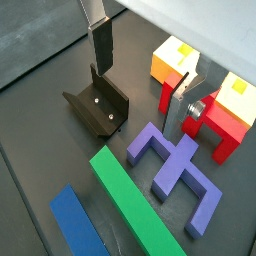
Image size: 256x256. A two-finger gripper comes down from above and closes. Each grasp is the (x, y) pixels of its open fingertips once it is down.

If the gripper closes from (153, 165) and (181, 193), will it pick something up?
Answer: Yes

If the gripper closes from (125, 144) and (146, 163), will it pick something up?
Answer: Yes

